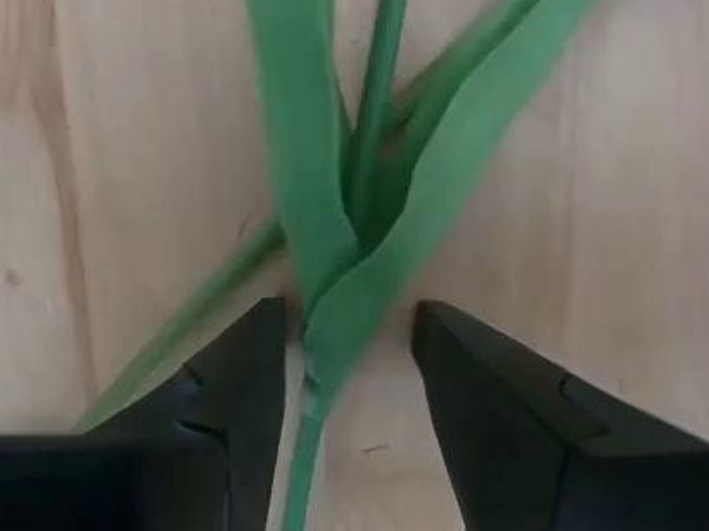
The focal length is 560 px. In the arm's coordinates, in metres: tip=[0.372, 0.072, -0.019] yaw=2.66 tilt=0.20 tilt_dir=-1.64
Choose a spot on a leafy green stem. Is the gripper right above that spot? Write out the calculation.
Leafy green stem: pixel (339, 279)
Going straight down, the gripper lands at: (361, 318)
Gap right in the picture ~ -0.005 m
Gap up in the picture ~ 0.011 m
Picture right, in the arm's axes = (cos(yaw), sin(yaw)) = (cos(2.66), sin(2.66)) = (-0.886, 0.463)
Picture up, in the arm's axes = (-sin(yaw), cos(yaw)) = (-0.463, -0.886)
Move = gap right * picture right + gap up * picture up = -0.005 * (-0.886, 0.463) + 0.011 * (-0.463, -0.886) = (-0.001, -0.012) m
Goal = tip + move = (0.372, 0.072) + (-0.001, -0.012) = (0.371, 0.060) m
Length of the move = sqrt((-0.001)**2 + (-0.012)**2) = 0.012 m
Lined up (within 0.02 m)? 0.012 < 0.02, so yes
